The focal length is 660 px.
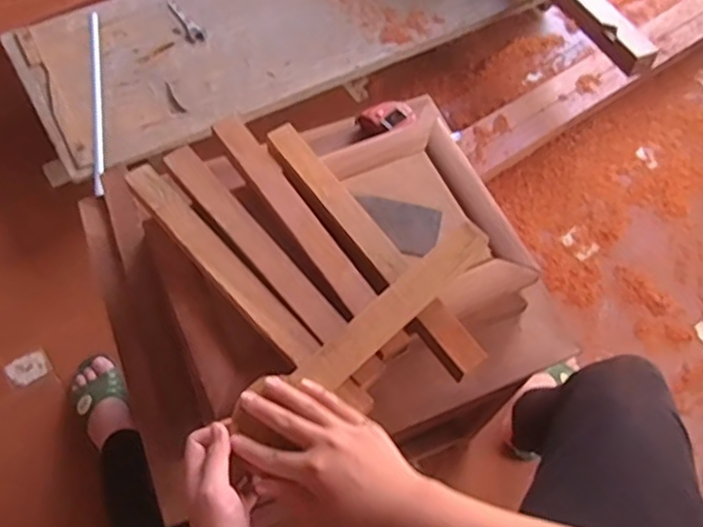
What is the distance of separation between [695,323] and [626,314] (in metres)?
0.144

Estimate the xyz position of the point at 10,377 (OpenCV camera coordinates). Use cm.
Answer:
(-61.6, 20.5, 118.6)

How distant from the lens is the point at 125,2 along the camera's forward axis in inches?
57.53

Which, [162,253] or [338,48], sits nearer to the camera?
[162,253]

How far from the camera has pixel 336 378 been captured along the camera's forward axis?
0.584 meters

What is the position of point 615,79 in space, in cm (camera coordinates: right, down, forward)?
(60.7, -42.3, 151.0)

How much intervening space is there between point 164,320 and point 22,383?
0.625 metres

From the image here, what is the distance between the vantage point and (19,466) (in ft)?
3.658

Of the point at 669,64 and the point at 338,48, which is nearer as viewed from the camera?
the point at 338,48

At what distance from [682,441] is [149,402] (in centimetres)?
53.8

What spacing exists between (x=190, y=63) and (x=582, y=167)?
0.884 m

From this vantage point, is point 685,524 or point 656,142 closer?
point 685,524

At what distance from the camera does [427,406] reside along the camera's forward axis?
0.710m

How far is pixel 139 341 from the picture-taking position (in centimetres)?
70.9

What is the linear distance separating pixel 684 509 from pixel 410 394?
28.1cm

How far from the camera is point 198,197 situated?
2.299ft

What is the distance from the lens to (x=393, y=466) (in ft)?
1.702

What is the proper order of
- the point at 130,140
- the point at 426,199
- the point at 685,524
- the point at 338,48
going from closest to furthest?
the point at 685,524, the point at 426,199, the point at 130,140, the point at 338,48

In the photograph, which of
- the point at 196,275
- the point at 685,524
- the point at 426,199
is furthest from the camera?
the point at 426,199

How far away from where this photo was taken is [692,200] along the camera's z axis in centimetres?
145.1

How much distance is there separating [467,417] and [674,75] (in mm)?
1070

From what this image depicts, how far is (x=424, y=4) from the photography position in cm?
148.7

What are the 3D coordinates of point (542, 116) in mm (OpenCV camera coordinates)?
(429, -330, 1477)
